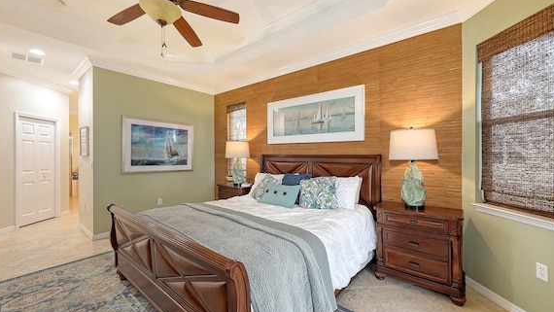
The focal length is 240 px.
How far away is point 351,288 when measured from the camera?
7.82 feet

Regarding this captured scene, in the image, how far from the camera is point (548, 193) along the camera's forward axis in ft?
5.82

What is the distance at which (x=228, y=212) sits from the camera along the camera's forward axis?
2.58 meters

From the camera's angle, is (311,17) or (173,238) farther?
(311,17)

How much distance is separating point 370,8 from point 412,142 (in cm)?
147

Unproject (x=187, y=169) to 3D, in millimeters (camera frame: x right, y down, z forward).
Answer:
(-1840, 283, 4969)

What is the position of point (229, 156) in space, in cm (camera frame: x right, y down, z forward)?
(-85, 0, 438)

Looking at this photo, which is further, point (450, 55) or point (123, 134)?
point (123, 134)

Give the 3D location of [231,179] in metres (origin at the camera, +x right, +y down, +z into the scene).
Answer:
(-0.92, 0.48, 4.93)

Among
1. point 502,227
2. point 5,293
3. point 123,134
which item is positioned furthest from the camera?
point 123,134

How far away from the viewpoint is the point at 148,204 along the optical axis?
14.5 feet

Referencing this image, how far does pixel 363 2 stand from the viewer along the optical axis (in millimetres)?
2470

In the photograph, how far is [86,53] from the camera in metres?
3.63

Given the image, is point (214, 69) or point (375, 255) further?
point (214, 69)

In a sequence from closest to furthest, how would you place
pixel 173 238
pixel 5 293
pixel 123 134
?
pixel 173 238, pixel 5 293, pixel 123 134

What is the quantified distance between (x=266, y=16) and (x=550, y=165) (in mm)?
3119

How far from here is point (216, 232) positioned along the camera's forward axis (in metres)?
1.90

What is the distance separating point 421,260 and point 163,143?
4444mm

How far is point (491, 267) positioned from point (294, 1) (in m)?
3.35

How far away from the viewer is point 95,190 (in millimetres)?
3849

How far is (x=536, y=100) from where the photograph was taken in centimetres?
186

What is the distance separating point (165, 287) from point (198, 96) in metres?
4.13

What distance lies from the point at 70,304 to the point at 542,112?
435 cm
